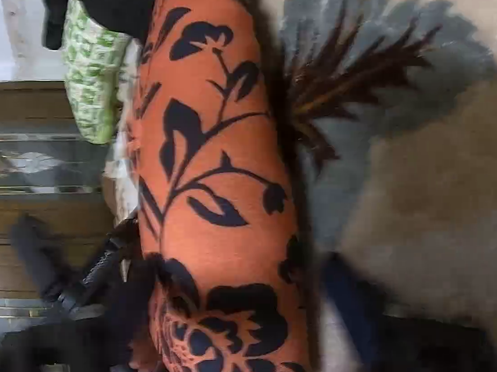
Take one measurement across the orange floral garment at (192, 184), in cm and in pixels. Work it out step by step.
True span ≈ 6.4 cm
Opposite edges: (139, 191), (286, 173)
Span in pixels = √((286 − 139)² + (191 − 173)²) = 148 px
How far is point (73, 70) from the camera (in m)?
0.53
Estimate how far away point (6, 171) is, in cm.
88.8
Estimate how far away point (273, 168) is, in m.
0.11
